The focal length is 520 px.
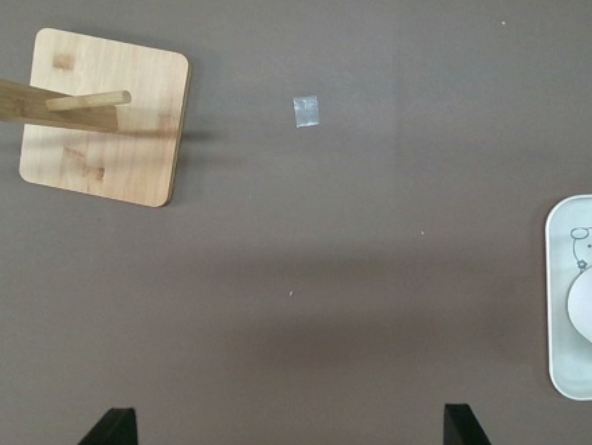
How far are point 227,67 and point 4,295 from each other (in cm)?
34.8

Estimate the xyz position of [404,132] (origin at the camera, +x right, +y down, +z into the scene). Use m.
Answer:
(0.112, -0.092, 0.527)

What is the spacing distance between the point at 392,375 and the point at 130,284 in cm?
29.9

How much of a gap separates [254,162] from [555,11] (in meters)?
0.338

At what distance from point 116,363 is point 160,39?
350mm

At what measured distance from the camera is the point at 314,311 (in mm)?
557

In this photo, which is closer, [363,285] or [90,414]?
[363,285]

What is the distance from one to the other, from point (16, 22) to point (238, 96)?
0.242m

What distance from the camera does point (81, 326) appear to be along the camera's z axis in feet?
1.910

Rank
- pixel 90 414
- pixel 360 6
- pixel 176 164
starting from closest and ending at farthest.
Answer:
pixel 360 6, pixel 176 164, pixel 90 414

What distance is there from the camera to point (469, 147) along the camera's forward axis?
0.523 meters

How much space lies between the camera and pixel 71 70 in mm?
543

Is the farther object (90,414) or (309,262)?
(90,414)

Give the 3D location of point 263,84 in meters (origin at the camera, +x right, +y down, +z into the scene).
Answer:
(-0.032, -0.142, 0.535)

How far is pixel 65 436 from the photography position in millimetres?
598

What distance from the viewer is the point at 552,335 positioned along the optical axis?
0.533m

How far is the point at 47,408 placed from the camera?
1.957 feet

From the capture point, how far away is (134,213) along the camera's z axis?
563 millimetres

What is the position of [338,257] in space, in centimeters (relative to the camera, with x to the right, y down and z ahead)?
(4.6, 3.7, 54.8)

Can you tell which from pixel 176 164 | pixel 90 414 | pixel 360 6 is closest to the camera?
pixel 360 6

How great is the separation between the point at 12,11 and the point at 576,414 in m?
0.732

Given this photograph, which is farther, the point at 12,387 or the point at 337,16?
the point at 12,387

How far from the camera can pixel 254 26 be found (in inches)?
20.81
